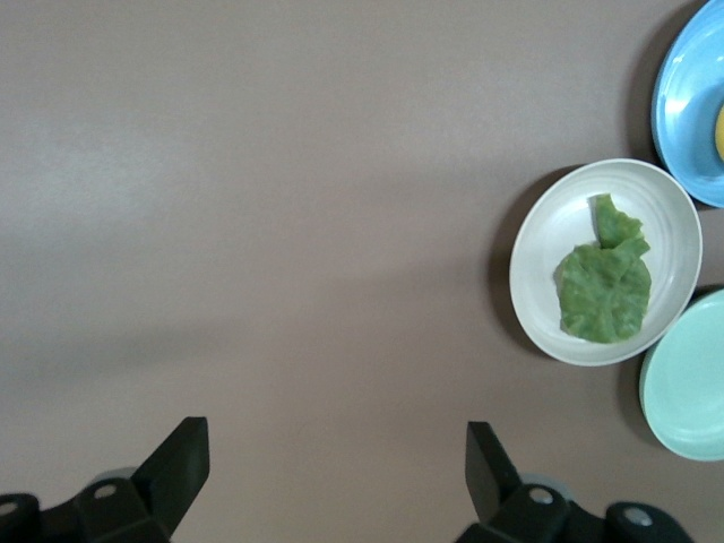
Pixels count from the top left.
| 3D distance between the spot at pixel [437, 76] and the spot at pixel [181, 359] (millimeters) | 339 |
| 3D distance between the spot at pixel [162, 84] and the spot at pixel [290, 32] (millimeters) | 111 |
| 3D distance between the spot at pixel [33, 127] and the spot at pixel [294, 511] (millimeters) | 419 |
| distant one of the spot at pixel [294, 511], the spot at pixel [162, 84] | spot at pixel [294, 511] |
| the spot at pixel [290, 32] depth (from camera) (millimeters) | 353 |
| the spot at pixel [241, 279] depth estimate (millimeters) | 390 |
